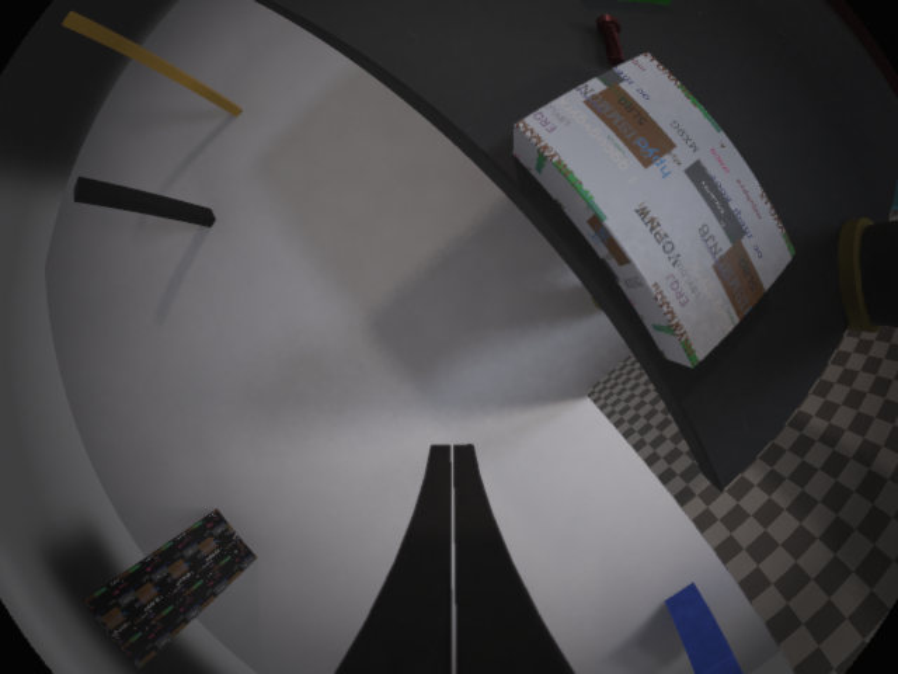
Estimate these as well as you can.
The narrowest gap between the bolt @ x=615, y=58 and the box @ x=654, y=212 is 1.0 centimeters.
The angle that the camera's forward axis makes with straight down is 11°.
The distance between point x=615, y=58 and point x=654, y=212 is 10.7 centimeters.
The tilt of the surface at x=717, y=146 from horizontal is 0°.
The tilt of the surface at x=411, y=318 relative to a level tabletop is 0°.
